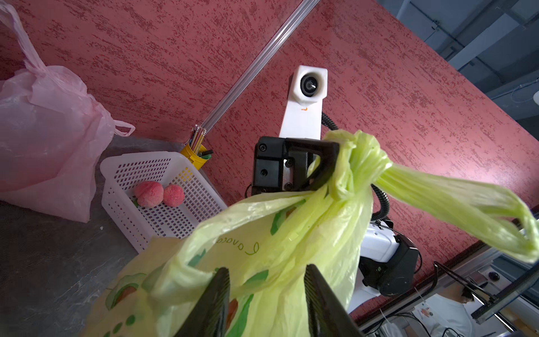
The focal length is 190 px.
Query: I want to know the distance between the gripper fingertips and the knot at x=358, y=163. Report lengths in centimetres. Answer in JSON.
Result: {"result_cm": 7.9}
